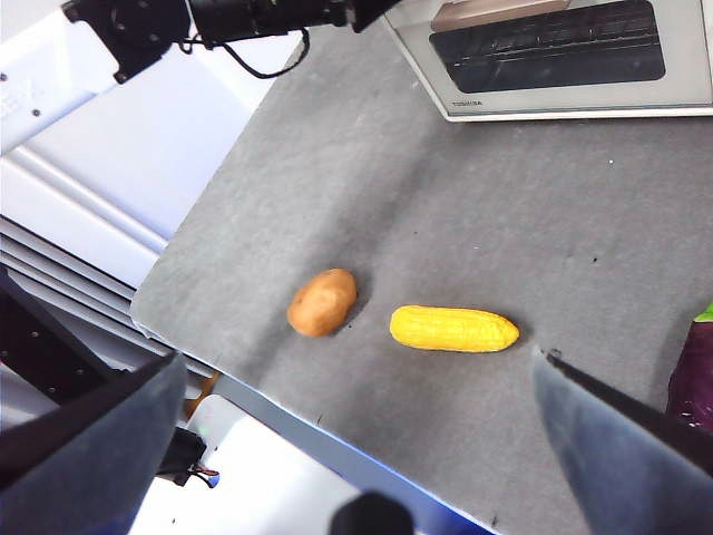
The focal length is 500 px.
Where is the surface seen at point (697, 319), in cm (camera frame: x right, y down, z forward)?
(25.2, 4.1, 38.3)

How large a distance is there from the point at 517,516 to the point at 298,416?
0.264 metres

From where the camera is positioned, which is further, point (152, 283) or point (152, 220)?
point (152, 220)

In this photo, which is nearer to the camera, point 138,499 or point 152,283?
point 138,499

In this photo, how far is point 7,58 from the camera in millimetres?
317

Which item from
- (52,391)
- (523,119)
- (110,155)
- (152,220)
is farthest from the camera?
(152,220)

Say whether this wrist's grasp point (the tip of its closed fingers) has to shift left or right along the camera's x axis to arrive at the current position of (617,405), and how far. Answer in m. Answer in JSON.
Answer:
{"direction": "right", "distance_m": 0.050}

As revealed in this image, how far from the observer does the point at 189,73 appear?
1527 millimetres

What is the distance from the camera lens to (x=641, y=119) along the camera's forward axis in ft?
1.680

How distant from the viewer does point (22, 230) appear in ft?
4.517

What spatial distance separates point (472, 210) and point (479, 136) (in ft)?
0.371

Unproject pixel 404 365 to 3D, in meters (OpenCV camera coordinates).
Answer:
(0.041, 0.104, 0.527)

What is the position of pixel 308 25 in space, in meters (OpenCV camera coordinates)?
(-0.045, -0.188, 0.395)

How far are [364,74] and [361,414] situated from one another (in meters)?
0.587

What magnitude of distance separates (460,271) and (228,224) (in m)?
0.473

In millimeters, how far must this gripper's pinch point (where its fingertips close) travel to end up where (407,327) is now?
370

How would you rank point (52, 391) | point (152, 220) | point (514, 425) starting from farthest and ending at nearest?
point (152, 220) → point (52, 391) → point (514, 425)

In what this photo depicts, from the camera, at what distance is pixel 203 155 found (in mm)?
1622

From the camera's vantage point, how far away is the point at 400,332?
1.663 feet

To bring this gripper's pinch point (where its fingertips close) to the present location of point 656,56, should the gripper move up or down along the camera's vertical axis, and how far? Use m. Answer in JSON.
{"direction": "up", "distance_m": 0.202}

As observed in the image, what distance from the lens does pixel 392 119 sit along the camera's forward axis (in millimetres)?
753

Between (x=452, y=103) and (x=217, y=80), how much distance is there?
1.190 meters

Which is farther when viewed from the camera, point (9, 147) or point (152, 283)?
point (152, 283)

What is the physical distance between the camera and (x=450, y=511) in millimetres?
437

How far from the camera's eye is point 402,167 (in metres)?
0.686

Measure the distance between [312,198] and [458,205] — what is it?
259mm

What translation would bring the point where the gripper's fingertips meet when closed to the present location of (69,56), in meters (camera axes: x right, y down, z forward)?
(-0.194, -0.164, 0.197)
